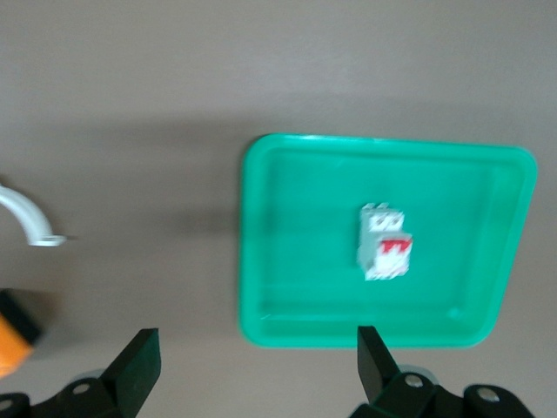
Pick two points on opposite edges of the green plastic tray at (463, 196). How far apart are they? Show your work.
Physical size ≈ 33.5 cm
Edges: (240, 238), (516, 251)
Size in pixels = √((516 - 240)² + (251 - 238)²) = 276 px
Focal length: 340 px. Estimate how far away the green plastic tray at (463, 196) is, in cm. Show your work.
Depth = focal length × physical size / size in pixels = 340 × 33.5 / 276 = 41.3 cm
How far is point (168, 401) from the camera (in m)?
0.471
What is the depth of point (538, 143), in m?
0.398
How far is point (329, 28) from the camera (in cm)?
34.5
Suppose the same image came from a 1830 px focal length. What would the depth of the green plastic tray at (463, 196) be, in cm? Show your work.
Depth = focal length × physical size / size in pixels = 1830 × 33.5 / 276 = 222.1 cm
